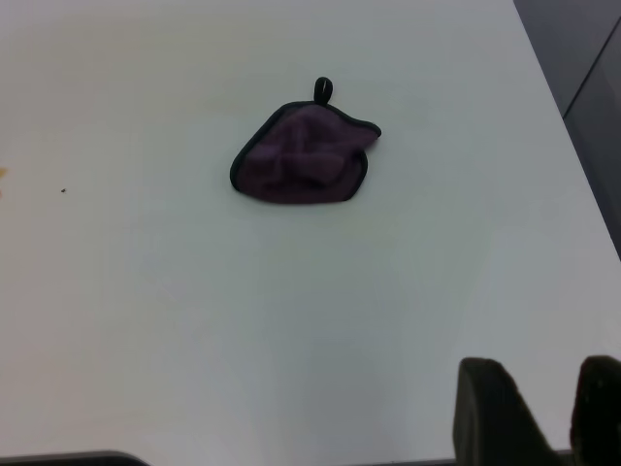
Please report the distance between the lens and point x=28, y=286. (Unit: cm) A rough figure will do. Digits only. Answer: 53
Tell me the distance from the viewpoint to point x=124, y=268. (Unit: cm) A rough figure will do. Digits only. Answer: 54
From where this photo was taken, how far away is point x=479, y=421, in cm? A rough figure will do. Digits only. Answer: 10
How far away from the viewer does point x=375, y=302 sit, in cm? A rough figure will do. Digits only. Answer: 53
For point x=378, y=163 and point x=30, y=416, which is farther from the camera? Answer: point x=378, y=163
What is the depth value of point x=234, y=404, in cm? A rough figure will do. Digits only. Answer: 48
